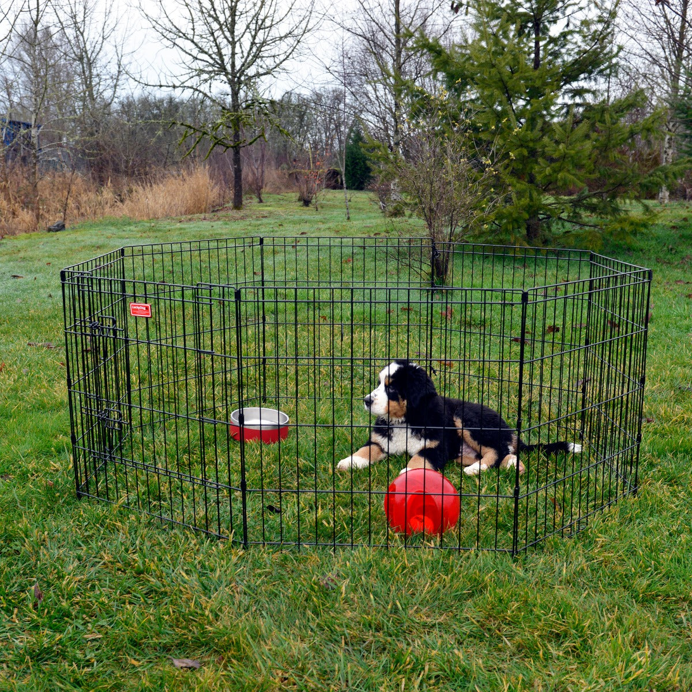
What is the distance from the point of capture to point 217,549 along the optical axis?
3256 millimetres

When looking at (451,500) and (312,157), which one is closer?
(451,500)

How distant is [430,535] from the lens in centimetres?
335

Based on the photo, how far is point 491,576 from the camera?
9.84 feet

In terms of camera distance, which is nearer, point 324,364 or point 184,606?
point 184,606

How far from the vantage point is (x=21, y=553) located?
324cm

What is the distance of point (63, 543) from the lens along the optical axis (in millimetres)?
3336

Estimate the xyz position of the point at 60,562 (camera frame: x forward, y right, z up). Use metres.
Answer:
(3.16, -1.40, -1.07)

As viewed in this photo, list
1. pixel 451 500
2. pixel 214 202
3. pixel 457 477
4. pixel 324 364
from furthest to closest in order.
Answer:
1. pixel 214 202
2. pixel 324 364
3. pixel 457 477
4. pixel 451 500

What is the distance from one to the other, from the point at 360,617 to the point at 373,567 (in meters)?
0.34

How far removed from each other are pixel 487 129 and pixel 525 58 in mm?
1246

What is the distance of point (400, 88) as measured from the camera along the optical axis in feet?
40.5

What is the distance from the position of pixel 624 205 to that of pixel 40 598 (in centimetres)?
1241

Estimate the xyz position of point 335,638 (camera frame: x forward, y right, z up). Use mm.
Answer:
(2662, -44, -1214)

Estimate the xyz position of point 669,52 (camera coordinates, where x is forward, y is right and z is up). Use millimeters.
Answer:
(19500, 9842, 8931)

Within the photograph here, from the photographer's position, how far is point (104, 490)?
396 cm

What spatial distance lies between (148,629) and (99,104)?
26706 mm

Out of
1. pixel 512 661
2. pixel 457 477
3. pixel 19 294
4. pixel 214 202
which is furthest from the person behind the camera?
pixel 214 202

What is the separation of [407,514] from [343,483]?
2.32 feet

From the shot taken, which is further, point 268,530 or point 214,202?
point 214,202

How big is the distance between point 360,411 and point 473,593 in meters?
2.34

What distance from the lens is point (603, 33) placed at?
11.1 metres

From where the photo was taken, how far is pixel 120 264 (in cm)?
626
